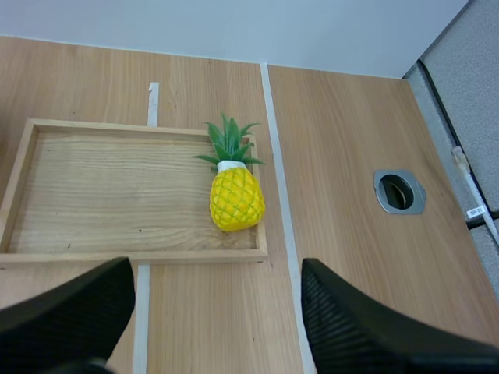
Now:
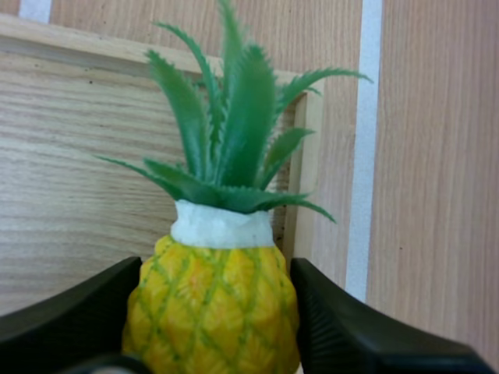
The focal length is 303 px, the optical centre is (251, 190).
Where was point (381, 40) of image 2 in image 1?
[276, 120]
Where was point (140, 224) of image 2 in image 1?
[198, 187]
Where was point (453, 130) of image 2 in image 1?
[312, 148]
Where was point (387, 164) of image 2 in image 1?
[288, 162]
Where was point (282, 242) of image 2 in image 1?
hidden
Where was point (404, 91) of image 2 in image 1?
[289, 136]
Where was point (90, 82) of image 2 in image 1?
[174, 144]
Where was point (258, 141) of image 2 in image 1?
[236, 140]
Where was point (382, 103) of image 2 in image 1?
[281, 141]
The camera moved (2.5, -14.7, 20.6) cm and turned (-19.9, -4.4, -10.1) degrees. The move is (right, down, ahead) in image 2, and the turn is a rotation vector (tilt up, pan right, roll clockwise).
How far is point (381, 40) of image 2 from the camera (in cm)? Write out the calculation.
In image 1: (276, 120)
Lens distortion: small
With the camera's turn undone = (276, 120) rotated by (19.9, 4.4, 10.1) degrees = (330, 2)
Shift in x = 330 - 381 = -51 px
Pixels from centre = 330 - 251 = 79 px
Depth = (focal length · move right - pixels from centre · move ahead) / shift = (303 · 2.5 - 79 · 20.6) / (-51) = (757.5 - 1627.4) / (-51) = -869.9 / (-51) = 17.1 cm
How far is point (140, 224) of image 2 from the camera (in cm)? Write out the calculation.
In image 1: (198, 187)
Lens distortion: small
With the camera's turn undone = (198, 187) rotated by (19.9, 4.4, 10.1) degrees = (230, 70)
Shift in y = 70 - 224 = -154 px
Pixels from centre = 70 - 190 = -120 px
Depth = (focal length · move down - pixels from centre · move ahead) / shift = (303 · (-14.7) - (-120) · 20.6) / (-154) = (-4454.1 - (-2472)) / (-154) = -1982.1 / (-154) = 12.9 cm
